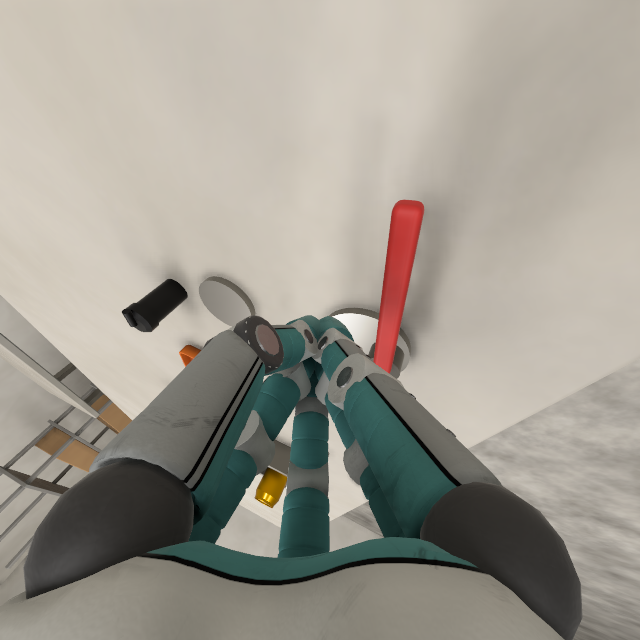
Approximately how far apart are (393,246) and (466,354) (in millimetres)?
145

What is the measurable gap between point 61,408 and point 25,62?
5.379 meters

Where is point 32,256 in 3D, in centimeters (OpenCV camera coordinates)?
(-48.5, -10.7, 46.0)

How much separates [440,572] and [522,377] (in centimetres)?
24.8

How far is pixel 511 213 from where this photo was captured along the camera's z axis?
150 mm

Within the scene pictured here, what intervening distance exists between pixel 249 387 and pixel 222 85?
0.190m

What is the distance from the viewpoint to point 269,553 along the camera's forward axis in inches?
190.17

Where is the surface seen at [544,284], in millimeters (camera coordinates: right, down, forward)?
(138, -22, 168)

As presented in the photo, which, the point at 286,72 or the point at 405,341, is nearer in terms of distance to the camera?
the point at 286,72

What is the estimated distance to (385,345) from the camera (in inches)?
7.27

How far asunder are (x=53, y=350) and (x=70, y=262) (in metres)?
4.425

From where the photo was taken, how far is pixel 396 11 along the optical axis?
11.7 cm

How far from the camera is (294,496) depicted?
0.111 meters

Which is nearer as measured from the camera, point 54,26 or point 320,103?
point 320,103

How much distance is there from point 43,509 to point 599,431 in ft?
22.956

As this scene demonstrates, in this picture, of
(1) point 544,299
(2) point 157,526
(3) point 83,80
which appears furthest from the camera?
(3) point 83,80

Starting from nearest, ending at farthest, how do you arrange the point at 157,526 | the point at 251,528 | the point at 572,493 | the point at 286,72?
the point at 157,526
the point at 286,72
the point at 572,493
the point at 251,528

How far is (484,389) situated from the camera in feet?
0.819

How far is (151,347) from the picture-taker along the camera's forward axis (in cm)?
53.3

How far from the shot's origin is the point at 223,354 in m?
0.066

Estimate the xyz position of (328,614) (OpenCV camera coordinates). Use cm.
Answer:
(0.1, 3.0, 2.7)

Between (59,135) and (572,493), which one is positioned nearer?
(59,135)

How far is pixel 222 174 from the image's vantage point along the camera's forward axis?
206 millimetres
